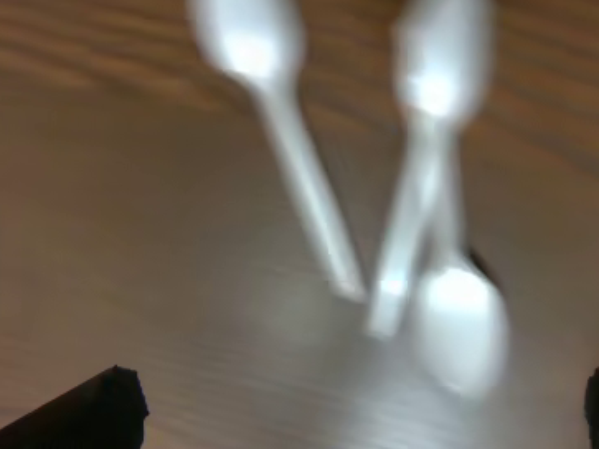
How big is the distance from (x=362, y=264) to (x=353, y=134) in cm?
6.1

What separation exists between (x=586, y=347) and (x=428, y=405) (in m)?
0.08

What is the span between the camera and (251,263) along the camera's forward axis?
10.41 inches

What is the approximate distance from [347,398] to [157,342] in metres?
0.10

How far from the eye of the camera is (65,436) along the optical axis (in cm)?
7.9

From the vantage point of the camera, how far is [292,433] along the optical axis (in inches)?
11.20

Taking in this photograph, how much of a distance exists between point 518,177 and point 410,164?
0.05 m

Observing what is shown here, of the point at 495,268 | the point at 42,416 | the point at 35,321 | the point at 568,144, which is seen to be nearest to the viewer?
the point at 42,416

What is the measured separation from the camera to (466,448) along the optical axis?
0.873 ft

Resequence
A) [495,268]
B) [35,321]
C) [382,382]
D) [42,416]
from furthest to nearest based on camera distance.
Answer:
[35,321] → [382,382] → [495,268] → [42,416]

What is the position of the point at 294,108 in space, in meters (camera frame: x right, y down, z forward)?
(-0.002, -0.052, 0.240)

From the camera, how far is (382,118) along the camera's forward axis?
0.23 meters

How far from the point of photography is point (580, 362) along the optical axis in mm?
243

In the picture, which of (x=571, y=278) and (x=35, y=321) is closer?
(x=571, y=278)

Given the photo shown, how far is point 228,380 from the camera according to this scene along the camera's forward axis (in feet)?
0.93

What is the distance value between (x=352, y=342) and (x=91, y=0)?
19.9cm

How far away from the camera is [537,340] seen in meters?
0.24

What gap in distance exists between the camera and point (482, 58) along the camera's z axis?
0.22 m

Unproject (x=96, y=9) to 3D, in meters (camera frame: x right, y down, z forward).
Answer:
(-0.091, -0.097, 0.249)

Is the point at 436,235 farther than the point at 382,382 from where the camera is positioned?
No

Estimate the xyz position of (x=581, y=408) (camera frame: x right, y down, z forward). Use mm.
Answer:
(137, 90, 248)

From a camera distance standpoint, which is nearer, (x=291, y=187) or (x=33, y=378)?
(x=291, y=187)

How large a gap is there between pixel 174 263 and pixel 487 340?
15.7 centimetres
